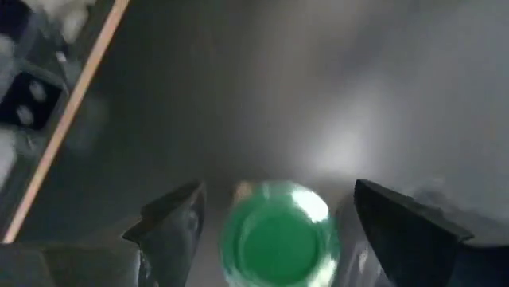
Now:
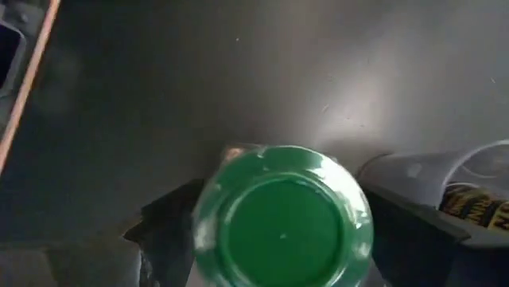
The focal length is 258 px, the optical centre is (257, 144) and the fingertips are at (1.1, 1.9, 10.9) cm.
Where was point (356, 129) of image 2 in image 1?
[343, 165]
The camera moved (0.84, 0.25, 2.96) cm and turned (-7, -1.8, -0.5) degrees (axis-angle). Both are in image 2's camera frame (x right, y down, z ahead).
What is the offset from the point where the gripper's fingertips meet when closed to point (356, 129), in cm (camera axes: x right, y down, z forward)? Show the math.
In image 1: (343, 165)
Lens distortion: small
Corrected for the turn = (343, 165) rotated by (7, 1.8, 0.5) degrees = (352, 134)
Disparity in y = 134 - 129 = 5 px, too small to triangulate
Depth ~ 16.8 cm
Right of the camera = (x - centre x) * depth / focal length = (356 - 257) * 16.8 / 258 = 6.4 cm
Down from the camera = (y - centre y) * depth / focal length = (129 - 144) * 16.8 / 258 = -1.0 cm
Offset = (right, down, depth) - fingertips = (6.4, -1.0, 16.8) - (1.1, 1.9, 10.9) = (5.3, -2.9, 5.9) cm
Between the fingers? no
